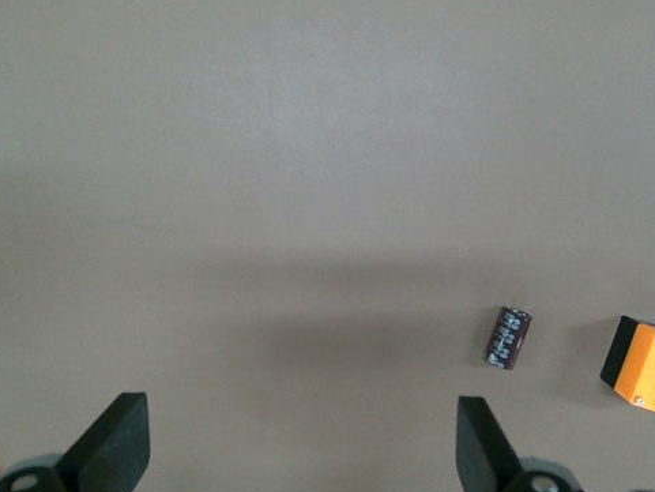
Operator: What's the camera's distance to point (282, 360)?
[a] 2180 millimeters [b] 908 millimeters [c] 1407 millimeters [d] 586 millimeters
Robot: d
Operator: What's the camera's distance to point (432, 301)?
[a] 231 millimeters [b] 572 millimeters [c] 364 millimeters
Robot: b
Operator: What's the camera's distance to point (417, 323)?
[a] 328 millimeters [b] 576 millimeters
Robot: b
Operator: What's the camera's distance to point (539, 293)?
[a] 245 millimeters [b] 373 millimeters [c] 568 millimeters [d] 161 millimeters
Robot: c
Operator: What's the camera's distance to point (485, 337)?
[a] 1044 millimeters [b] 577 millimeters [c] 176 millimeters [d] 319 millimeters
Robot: b
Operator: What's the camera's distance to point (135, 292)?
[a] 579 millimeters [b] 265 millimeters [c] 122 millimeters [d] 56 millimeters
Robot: a
